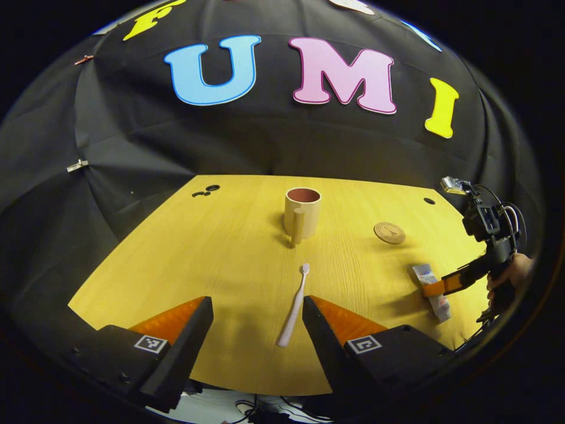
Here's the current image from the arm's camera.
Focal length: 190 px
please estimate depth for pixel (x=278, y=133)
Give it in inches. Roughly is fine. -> The camera is 23 inches from pixel (x=278, y=133).
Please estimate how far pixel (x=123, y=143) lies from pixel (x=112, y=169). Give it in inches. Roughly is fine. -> It's about 5 inches.
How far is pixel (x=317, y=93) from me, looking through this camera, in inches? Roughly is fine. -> Somewhere near 18 inches.
